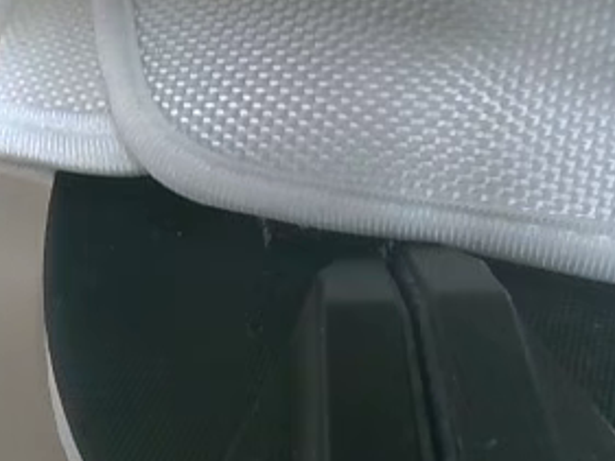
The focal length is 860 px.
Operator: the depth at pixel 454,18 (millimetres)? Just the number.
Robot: 101
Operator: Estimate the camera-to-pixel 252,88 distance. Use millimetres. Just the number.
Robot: 103
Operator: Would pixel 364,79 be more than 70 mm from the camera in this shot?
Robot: Yes
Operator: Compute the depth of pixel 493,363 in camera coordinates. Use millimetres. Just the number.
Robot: 65
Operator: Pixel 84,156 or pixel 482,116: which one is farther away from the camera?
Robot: pixel 84,156
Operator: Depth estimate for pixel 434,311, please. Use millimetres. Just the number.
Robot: 70
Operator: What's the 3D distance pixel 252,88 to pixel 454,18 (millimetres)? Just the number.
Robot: 25
